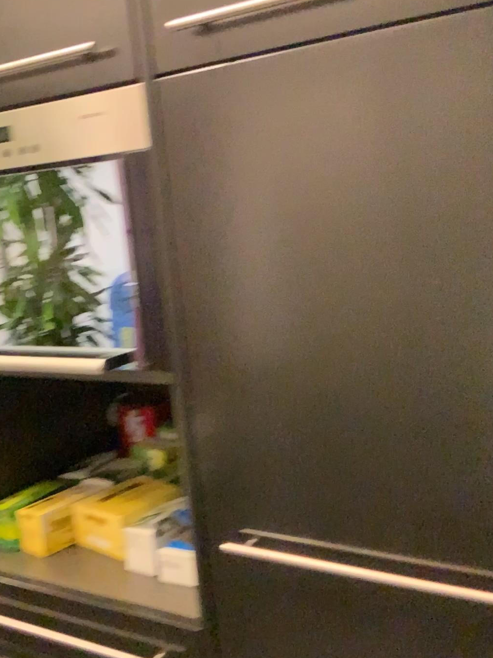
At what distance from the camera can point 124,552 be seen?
1340 mm

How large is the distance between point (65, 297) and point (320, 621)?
0.58 metres

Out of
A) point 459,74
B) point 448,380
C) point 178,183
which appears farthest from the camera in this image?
point 178,183

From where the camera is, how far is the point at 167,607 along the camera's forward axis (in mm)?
1158

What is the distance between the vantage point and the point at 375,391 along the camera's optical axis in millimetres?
906

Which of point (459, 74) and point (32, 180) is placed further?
point (32, 180)

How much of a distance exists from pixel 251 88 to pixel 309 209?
0.16 meters

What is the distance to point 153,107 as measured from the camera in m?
0.98

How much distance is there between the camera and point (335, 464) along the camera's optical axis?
952mm

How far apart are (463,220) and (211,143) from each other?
0.32 metres

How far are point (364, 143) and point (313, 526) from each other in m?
0.48

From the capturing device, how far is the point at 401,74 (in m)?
0.82

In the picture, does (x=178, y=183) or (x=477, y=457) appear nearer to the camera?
(x=477, y=457)

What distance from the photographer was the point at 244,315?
3.19ft

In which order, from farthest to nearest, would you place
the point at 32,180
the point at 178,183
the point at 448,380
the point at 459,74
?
the point at 32,180
the point at 178,183
the point at 448,380
the point at 459,74

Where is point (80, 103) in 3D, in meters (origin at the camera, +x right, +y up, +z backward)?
(-0.23, 0.31, -1.06)

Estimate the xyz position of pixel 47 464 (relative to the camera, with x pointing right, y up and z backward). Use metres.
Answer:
(-0.41, -0.28, -1.55)

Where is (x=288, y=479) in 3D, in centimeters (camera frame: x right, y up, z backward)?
(5, -19, -100)

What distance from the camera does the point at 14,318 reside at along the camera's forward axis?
3.91 ft

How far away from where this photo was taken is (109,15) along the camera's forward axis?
993 millimetres

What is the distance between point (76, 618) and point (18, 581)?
0.15m

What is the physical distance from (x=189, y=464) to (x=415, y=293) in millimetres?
397

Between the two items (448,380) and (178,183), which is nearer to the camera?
(448,380)
